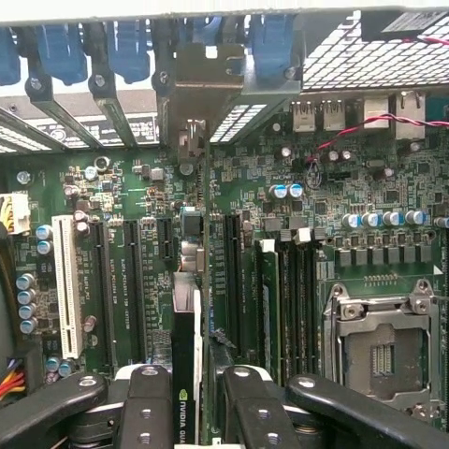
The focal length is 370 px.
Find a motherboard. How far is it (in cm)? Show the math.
Pixel: (300, 256)
Edges: (19, 291), (448, 264)
Span in the image = sqrt((448 - 19)^2 + (291 - 264)^2) = 430 px
Actual span: about 27.4 cm
Distance = focal length * actual span / span in the image = 370 * 27.4 / 430 = 23.6 cm
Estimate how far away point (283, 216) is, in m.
0.231
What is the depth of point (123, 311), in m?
0.232
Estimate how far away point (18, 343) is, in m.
0.228
